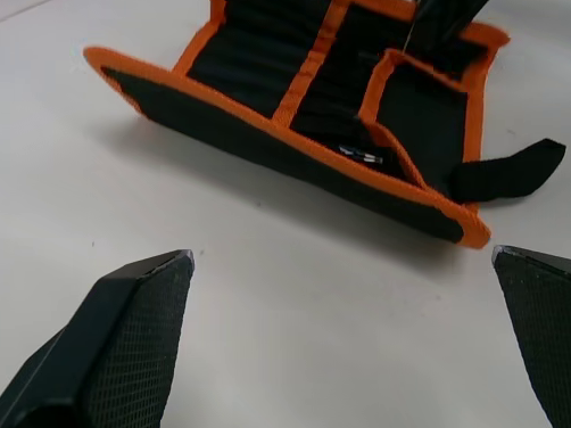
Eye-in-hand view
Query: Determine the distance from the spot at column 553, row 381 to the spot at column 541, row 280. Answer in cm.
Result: 1.8 centimetres
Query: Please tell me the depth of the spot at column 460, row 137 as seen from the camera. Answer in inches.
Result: 9.0 inches
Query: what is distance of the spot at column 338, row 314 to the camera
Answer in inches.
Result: 6.6 inches
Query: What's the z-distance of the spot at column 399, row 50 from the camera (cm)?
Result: 24.6 centimetres
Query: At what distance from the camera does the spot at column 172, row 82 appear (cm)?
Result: 17.5 centimetres
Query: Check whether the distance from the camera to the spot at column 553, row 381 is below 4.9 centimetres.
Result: No
